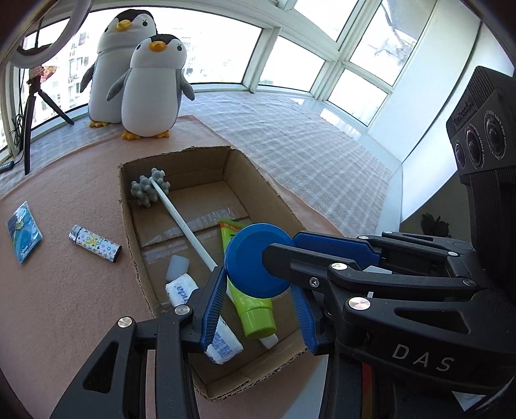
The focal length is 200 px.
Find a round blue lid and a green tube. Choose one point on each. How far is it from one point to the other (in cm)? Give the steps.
Round blue lid: pixel (248, 274), depth ≈ 11.9 cm
Green tube: pixel (255, 312), depth ≈ 15.2 cm
Gap in the image plane ≈ 4.3 cm
Depth gap = 15.2 - 11.9 = 3.3 cm
Distance = √(gap in the image plane² + depth gap²) = √(4.3² + 3.3²) = 5.4 cm
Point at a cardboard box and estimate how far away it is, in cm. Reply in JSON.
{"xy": [215, 182], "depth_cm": 30.2}
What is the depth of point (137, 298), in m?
0.168
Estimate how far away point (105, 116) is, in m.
0.301
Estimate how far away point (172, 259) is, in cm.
19.7
